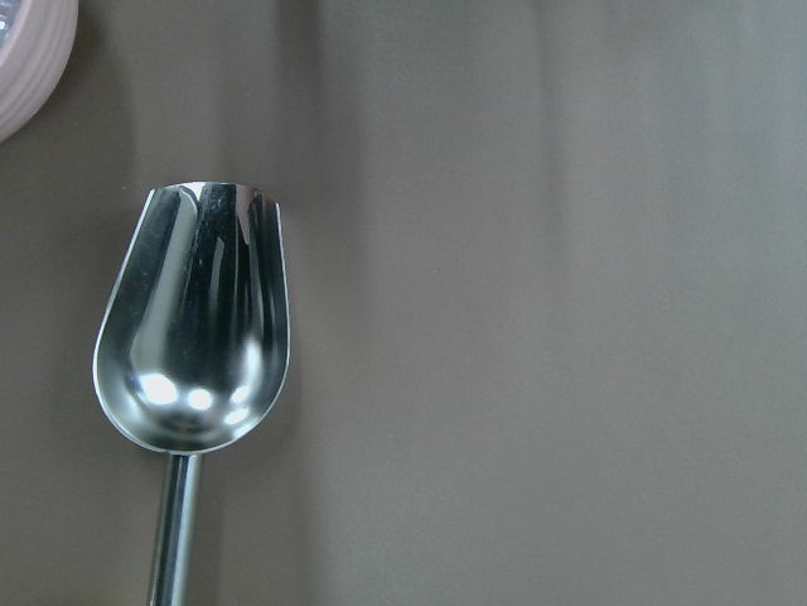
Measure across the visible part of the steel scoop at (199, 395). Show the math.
True size ≈ 8.8 cm
Opposite edges: (94, 363), (263, 416)
Size in the image = √((263 - 94)² + (416 - 363)²) = 177 px
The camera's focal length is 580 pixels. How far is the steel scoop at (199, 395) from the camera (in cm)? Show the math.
Depth = focal length × true size / size in the image = 580 × 8.8 / 177 = 28.8 cm
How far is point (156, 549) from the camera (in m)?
0.29
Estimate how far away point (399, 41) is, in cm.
33.6
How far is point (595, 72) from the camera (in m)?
0.34
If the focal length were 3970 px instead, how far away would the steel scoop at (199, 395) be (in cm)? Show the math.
Depth = focal length × true size / size in the image = 3970 × 8.8 / 177 = 197.4 cm
